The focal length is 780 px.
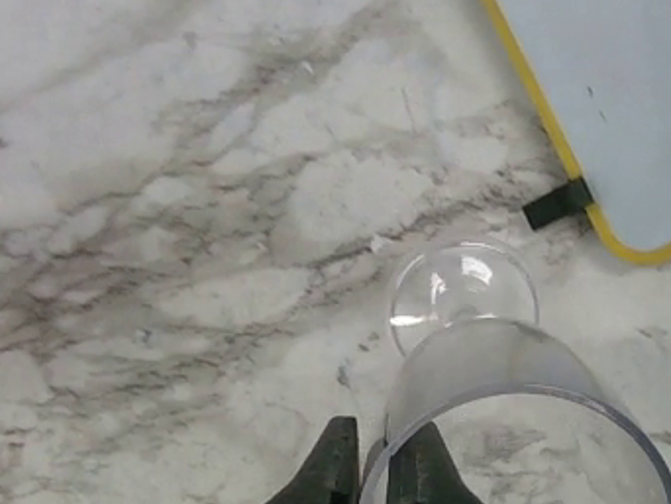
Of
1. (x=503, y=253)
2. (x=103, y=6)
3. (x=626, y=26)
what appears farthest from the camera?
(x=103, y=6)

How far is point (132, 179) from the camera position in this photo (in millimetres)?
391

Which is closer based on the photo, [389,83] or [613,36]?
[613,36]

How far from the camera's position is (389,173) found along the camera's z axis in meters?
0.37

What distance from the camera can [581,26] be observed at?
0.32 metres

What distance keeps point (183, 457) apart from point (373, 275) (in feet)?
0.42

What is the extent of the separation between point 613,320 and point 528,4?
0.15 metres

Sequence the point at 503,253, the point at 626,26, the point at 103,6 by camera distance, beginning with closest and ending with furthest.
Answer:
the point at 626,26
the point at 503,253
the point at 103,6

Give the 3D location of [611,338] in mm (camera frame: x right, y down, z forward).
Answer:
(130, 40, 353)

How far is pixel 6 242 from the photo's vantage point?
1.302ft

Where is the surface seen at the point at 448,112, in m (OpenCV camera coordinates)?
(0.054, -0.065, 0.372)

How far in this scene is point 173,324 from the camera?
382 millimetres

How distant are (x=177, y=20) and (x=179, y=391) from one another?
0.586 ft

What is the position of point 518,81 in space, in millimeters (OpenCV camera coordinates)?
(87, -80, 369)

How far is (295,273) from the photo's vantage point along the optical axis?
376 mm

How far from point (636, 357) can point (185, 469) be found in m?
0.22

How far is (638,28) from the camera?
31.0 cm

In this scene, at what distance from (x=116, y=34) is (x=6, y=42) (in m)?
0.06

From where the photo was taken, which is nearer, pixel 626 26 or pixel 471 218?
pixel 626 26

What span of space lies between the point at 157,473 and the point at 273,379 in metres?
0.07

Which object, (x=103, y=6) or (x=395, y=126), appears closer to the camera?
(x=395, y=126)

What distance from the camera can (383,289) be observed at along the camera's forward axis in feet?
1.21

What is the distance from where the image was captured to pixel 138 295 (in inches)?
15.18
